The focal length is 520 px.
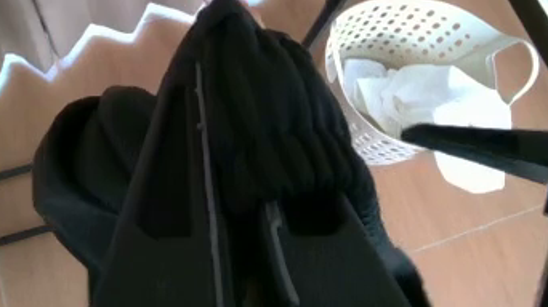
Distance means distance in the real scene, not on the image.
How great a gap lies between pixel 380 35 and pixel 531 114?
0.55 meters

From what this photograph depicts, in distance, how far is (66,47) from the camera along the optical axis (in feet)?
4.39

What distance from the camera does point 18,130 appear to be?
1312mm

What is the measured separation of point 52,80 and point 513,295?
53.09 inches

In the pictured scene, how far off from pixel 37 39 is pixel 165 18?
42.1 centimetres

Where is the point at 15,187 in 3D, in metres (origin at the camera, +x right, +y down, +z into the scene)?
(-0.665, 0.093, 1.274)

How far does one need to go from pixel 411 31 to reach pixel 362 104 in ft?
0.75

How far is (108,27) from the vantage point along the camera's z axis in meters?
1.39

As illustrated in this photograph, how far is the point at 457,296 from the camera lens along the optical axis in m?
1.48

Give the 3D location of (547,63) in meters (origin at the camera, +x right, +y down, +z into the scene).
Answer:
(0.820, -0.283, 1.741)

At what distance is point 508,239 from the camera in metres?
1.55

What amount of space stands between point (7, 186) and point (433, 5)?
1.16 m

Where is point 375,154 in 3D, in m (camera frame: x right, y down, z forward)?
(0.240, -0.002, 1.347)

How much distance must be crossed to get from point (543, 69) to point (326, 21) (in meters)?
1.22

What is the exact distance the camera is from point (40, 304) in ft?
4.01

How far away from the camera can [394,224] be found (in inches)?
58.63

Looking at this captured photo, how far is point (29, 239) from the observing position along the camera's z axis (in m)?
1.25

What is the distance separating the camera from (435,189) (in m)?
1.55
